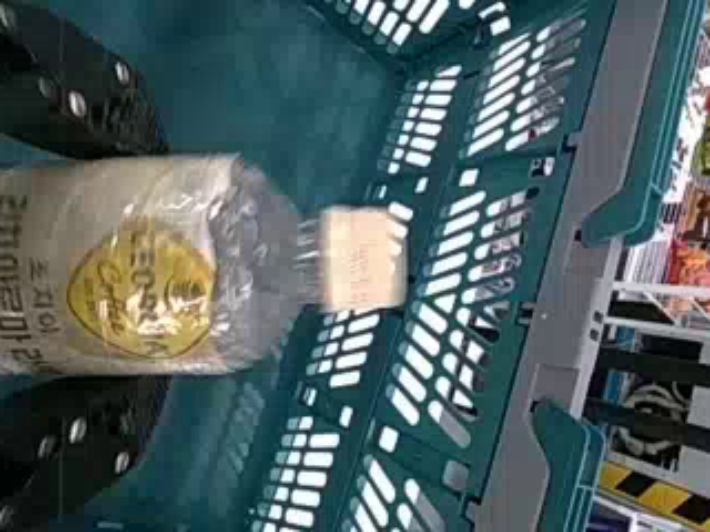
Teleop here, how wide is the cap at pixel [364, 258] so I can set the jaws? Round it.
About 3 cm
